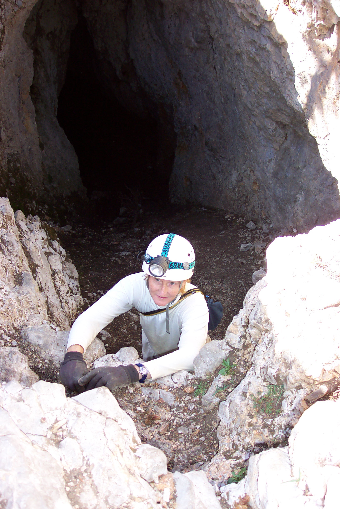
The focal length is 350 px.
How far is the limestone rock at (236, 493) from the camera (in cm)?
160.4
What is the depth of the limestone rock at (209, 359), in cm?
244.1
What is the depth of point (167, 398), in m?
2.355
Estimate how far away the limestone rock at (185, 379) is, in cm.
249.2
